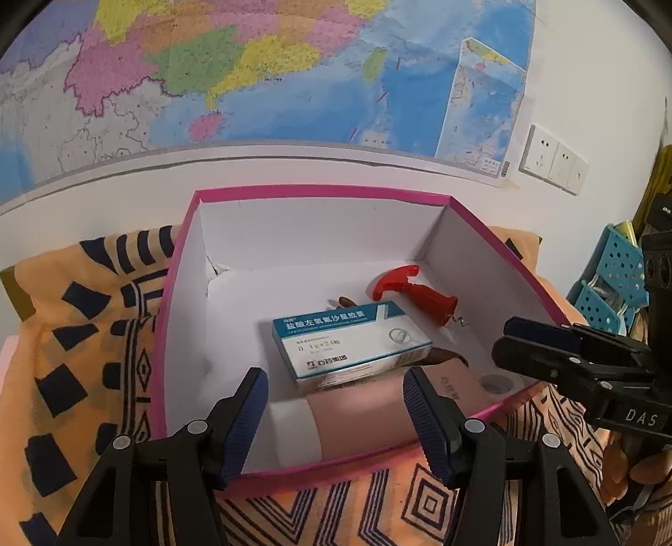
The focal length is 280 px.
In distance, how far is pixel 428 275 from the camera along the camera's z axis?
356mm

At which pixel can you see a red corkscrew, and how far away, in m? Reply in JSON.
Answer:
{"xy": [421, 295], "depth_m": 0.297}

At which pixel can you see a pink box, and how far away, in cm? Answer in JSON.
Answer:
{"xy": [318, 191], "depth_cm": 27.2}

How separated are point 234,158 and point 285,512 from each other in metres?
0.322

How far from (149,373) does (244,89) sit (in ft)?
0.939

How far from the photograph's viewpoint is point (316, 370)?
0.574 ft

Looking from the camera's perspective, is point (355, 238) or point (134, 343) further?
point (355, 238)

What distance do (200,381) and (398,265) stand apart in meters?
0.272

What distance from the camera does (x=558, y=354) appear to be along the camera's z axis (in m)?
0.105

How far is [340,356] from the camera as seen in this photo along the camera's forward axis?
19.0 cm

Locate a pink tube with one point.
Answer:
[358, 417]

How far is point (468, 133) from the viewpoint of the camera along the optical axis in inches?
12.26

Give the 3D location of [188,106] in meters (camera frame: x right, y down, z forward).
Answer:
(-0.146, -0.173, 0.214)

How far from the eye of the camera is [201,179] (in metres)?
0.267

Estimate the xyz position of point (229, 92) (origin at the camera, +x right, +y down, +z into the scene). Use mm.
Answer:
(-105, -184, 220)

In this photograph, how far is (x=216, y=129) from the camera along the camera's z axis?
240 mm

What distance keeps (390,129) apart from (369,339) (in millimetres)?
237

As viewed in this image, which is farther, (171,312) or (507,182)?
(507,182)

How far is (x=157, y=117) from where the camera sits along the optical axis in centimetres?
20.8

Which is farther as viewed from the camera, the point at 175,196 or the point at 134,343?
the point at 175,196

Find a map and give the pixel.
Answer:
(246, 65)
